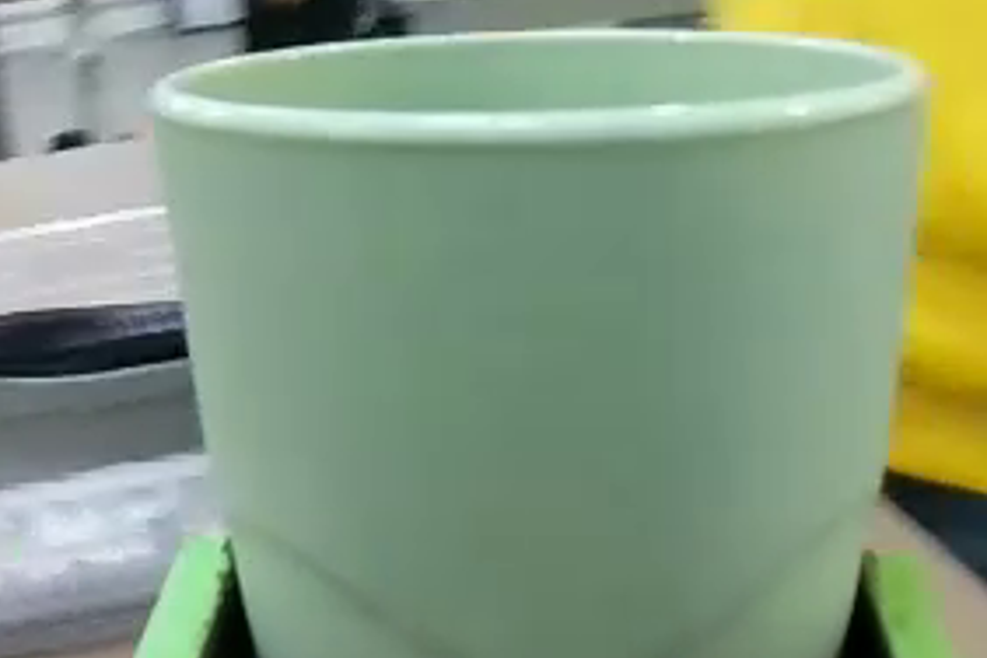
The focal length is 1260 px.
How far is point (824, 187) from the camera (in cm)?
9.3
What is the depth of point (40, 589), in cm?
42.3
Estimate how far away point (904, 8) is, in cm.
48.0
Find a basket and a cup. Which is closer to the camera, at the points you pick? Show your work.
Basket: pixel (19, 540), depth ≈ 41.3 cm
Cup: pixel (540, 453), depth ≈ 9.6 cm
Compare the depths: 9.6 < 41.3
Closer to the camera: cup
